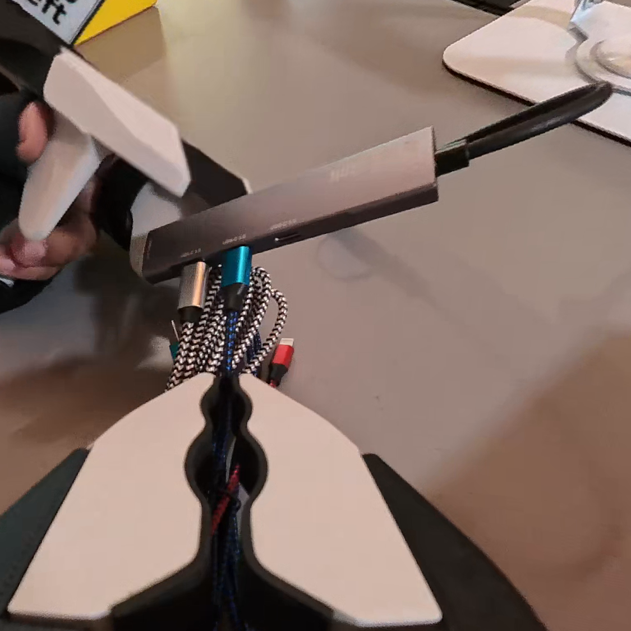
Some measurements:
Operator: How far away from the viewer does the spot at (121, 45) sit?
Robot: 41.1 centimetres
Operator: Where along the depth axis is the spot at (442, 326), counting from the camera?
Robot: 23.4 centimetres
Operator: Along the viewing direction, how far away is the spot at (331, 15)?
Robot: 45.8 centimetres
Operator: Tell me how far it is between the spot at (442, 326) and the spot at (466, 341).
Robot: 1.3 centimetres
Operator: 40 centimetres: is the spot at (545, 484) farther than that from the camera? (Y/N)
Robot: N
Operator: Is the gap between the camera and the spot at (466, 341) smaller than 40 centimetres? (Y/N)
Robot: Y
